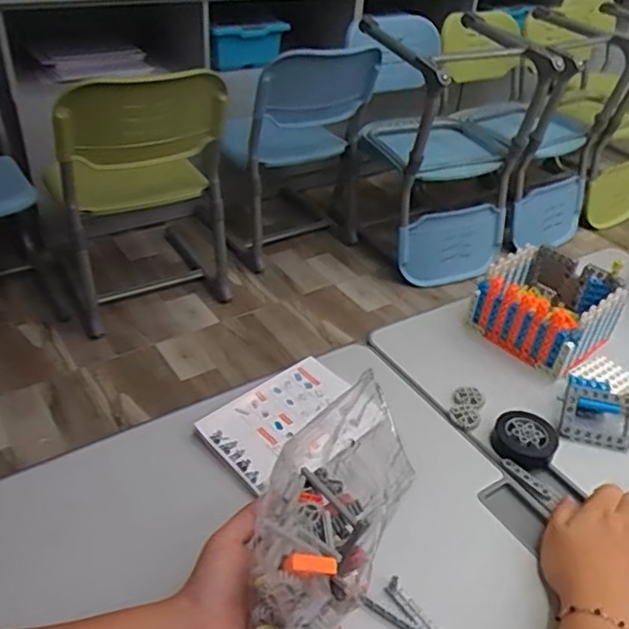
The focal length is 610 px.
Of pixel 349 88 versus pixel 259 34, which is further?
pixel 259 34

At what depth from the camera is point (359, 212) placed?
81.48 inches

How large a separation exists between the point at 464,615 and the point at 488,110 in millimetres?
1881

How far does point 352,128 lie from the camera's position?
5.918ft

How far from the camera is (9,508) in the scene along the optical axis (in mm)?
541

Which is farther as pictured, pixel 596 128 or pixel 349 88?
pixel 596 128

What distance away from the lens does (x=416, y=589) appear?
47.3 cm

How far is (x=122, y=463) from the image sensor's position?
0.566m

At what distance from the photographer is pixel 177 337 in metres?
1.666

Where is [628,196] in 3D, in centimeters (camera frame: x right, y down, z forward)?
(111.2, -41.7, 217.3)

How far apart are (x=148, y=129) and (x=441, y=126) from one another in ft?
3.359

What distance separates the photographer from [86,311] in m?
1.617

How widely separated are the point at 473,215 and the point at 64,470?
1526mm

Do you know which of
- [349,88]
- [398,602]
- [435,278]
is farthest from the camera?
[435,278]

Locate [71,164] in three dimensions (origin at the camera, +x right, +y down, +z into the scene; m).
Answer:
(-0.529, -0.328, 1.336)

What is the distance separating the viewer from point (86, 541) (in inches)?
22.10

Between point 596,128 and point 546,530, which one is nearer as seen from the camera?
point 546,530

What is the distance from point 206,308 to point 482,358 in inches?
43.80

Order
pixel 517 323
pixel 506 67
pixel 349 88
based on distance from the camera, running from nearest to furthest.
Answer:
pixel 517 323, pixel 349 88, pixel 506 67

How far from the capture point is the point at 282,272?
77.20 inches

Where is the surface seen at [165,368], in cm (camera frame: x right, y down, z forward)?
(-37.3, 13.6, 153.8)

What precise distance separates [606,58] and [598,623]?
2.514 m

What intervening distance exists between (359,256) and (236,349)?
0.549 meters
